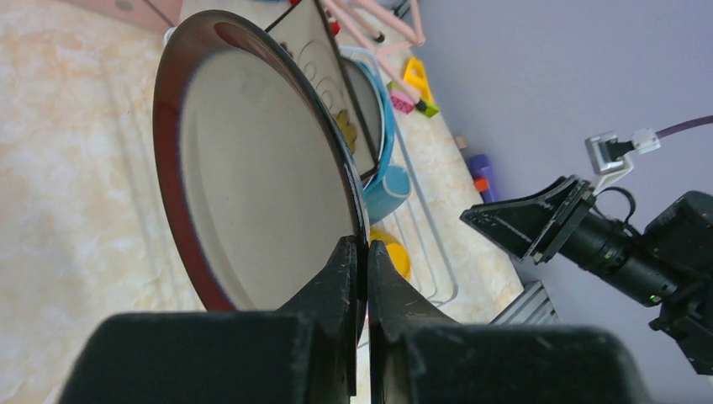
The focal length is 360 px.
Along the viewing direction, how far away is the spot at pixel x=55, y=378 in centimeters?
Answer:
34.4
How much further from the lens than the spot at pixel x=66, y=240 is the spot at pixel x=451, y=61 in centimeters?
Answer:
46.5
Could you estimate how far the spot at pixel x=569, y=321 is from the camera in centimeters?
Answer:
80.9
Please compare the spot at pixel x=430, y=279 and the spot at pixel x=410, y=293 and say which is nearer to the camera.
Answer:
spot at pixel x=410, y=293
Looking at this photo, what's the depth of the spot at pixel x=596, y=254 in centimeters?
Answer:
36.4
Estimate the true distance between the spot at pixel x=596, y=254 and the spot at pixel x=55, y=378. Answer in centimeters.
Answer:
54.2
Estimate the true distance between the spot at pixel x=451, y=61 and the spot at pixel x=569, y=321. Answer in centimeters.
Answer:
65.1
